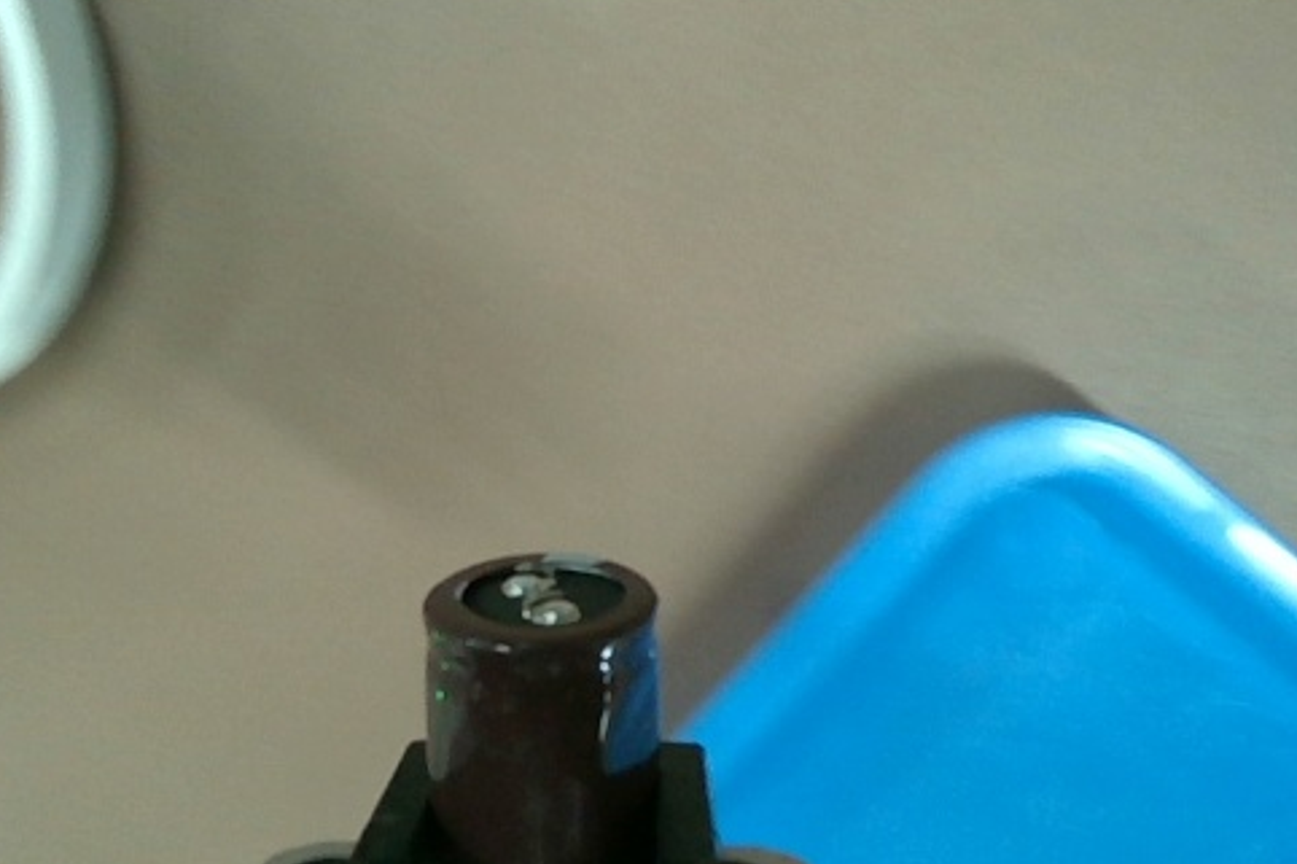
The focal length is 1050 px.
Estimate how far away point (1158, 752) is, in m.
0.27
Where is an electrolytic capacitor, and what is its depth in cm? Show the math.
Position in the image: (534, 822)
Edges: (431, 807), (657, 807)
Span in the image = 657 − 431 = 226 px
Physical span ≈ 3.0 cm
Distance = focal length × physical span / span in the image = 1050 × 3.0 / 226 = 13.9 cm
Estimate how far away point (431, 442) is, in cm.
27.3
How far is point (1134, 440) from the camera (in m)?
0.22
